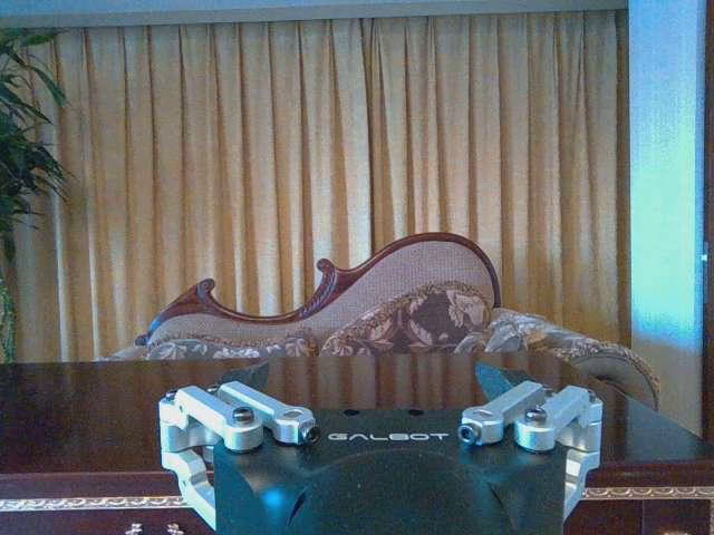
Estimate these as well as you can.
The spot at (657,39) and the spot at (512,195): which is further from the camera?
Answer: The spot at (512,195)
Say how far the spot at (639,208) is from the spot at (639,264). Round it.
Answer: 0.3 m
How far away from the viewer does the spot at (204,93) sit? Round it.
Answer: 2.5 m
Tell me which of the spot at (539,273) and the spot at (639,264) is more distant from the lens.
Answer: The spot at (539,273)
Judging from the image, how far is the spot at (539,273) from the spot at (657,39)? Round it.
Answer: 1.3 m
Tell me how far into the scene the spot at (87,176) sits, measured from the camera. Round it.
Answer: 2.6 m
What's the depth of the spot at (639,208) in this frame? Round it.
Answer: 2.1 m
